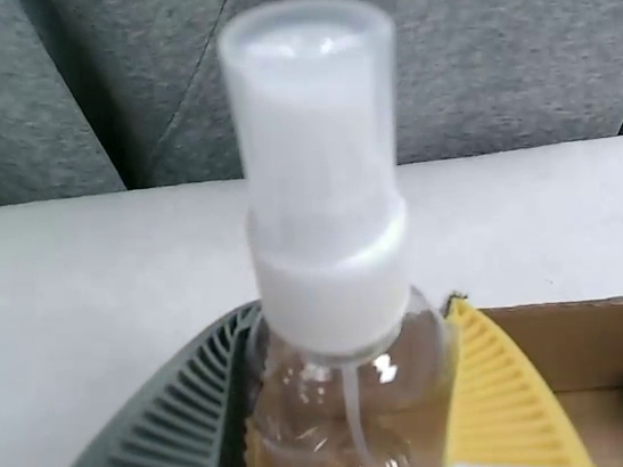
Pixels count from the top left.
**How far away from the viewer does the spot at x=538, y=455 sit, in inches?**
3.2 in

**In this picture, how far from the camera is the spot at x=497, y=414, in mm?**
90 mm

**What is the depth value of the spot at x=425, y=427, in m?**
0.098 m

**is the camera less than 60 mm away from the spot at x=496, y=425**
no

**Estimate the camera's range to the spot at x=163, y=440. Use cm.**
8.6 cm

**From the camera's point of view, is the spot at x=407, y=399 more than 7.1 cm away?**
yes

